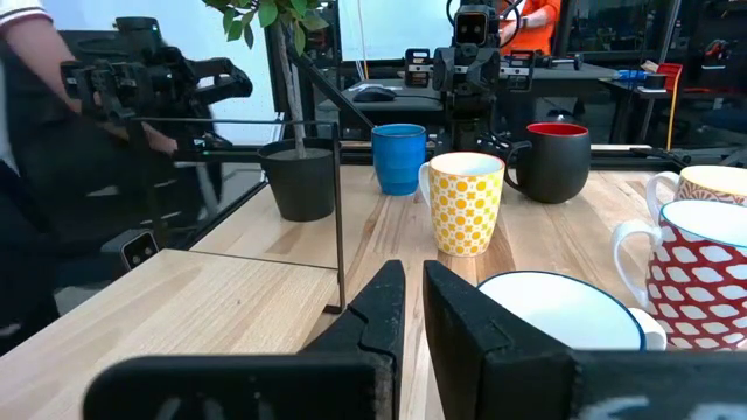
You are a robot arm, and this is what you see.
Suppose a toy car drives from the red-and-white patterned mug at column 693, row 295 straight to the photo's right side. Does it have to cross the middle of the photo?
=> no
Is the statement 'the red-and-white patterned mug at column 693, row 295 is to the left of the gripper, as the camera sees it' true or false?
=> false
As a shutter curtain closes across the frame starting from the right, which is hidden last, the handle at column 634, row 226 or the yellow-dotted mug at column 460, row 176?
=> the yellow-dotted mug
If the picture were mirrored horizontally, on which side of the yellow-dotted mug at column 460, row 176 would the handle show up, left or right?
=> left
